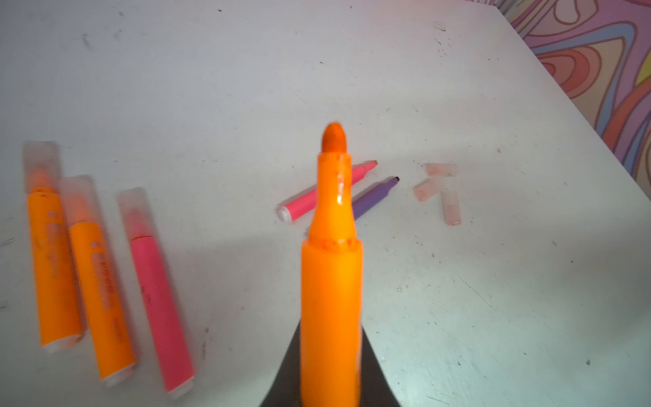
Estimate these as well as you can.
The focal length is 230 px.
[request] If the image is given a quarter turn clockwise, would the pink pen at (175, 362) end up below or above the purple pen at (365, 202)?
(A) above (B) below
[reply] A
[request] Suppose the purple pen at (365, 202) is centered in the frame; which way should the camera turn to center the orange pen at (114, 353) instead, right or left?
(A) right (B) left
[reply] B
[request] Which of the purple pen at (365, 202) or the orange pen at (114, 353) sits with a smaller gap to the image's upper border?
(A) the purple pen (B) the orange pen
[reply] A
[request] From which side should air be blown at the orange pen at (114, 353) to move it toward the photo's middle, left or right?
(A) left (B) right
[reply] A
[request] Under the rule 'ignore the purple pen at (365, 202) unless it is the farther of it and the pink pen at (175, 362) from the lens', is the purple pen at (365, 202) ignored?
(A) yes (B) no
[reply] B
